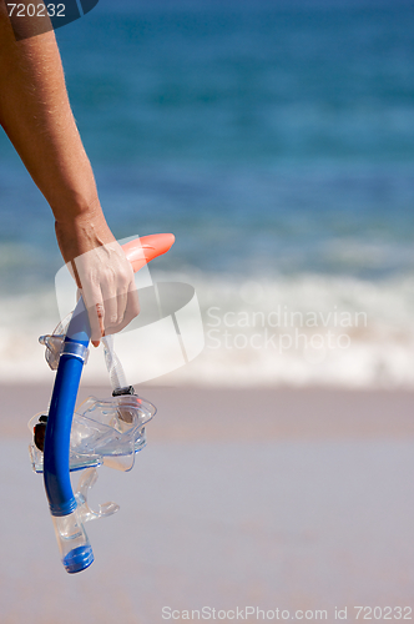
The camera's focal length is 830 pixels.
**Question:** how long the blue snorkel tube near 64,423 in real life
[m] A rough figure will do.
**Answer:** 0.39 metres

